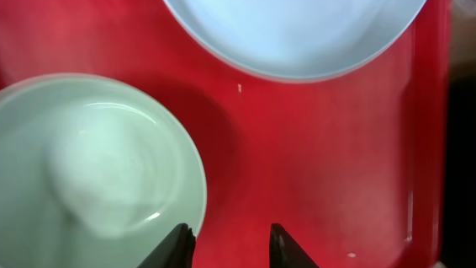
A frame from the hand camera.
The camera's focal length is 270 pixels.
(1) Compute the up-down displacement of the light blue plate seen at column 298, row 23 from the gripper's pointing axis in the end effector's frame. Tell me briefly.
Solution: Shift 2.5 inches up to line up.
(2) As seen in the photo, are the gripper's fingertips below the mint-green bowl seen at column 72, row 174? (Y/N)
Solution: Y.
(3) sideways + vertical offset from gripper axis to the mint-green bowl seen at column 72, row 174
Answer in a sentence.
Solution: The gripper should go 3.9 inches to the left and 0.8 inches down.
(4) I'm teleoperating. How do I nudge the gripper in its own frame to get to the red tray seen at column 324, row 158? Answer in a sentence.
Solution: Move 2.7 inches to the right, 1.1 inches down and 4.2 inches forward.
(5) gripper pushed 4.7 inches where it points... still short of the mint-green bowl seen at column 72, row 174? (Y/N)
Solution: N
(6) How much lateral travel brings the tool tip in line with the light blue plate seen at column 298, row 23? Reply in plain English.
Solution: For the light blue plate seen at column 298, row 23: 1.8 inches to the right.
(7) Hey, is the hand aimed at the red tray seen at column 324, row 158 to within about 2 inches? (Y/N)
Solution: N
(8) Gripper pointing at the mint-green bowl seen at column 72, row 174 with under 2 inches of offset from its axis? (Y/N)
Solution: N
